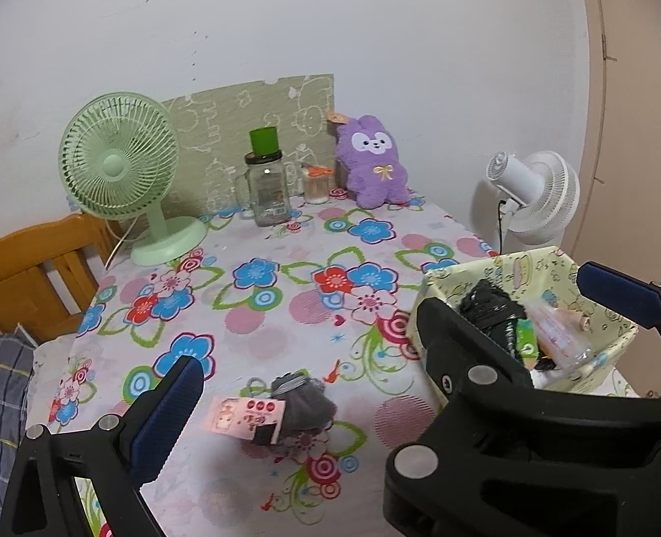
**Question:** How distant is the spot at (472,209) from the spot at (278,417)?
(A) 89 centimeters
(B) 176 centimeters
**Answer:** A

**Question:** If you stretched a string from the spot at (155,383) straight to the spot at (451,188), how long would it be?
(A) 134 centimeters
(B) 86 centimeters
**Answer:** B

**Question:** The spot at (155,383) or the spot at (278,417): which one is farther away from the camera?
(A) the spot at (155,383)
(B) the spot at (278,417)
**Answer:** A

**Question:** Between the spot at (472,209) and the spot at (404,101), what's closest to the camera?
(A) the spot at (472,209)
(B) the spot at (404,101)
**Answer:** B

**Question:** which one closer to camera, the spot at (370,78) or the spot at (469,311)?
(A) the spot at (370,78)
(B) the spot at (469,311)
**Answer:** B

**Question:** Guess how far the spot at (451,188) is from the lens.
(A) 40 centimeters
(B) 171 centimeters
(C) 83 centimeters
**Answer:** C

